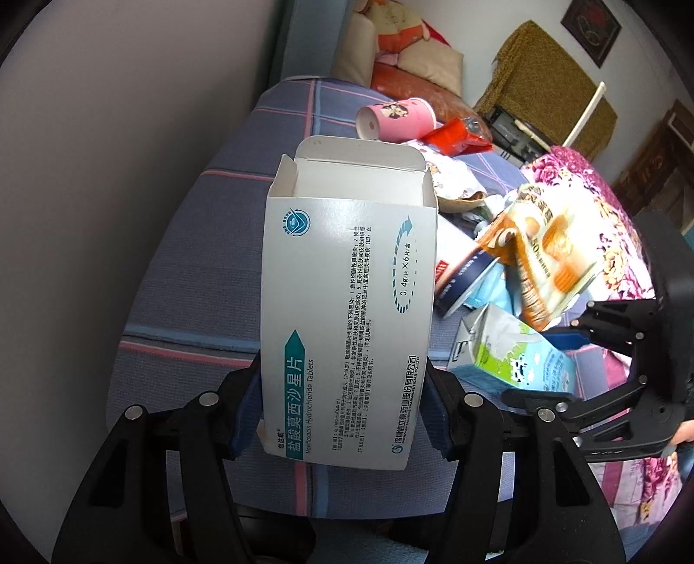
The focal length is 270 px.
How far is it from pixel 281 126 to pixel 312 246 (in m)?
0.27

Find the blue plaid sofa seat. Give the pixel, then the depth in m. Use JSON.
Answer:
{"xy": [182, 260], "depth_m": 0.160}

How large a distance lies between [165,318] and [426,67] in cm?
157.5

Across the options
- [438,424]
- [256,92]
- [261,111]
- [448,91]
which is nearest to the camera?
[438,424]

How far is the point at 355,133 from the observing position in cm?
31.1

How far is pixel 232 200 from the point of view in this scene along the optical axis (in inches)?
7.81

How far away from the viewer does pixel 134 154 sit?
7.78 inches

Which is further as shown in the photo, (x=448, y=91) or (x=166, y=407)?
(x=448, y=91)

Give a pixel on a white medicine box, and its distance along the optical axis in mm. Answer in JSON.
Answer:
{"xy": [347, 303], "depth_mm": 87}

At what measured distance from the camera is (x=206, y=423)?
62mm

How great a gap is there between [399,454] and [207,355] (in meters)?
0.11

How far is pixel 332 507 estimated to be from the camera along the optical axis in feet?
0.36

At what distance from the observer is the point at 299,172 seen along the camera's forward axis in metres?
0.10

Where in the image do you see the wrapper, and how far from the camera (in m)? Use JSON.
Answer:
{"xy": [546, 242], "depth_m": 0.165}

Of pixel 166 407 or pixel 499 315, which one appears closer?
pixel 166 407

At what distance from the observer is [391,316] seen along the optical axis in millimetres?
86

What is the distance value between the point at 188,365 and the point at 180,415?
7.7cm

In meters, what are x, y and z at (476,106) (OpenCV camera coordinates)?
(0.887, -1.134, 1.280)

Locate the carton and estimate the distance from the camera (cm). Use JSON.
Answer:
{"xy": [512, 352], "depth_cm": 14.9}

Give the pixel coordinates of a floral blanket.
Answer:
(602, 206)

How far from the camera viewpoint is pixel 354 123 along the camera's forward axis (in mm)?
328

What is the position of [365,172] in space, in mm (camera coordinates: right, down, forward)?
(10, -45, 101)
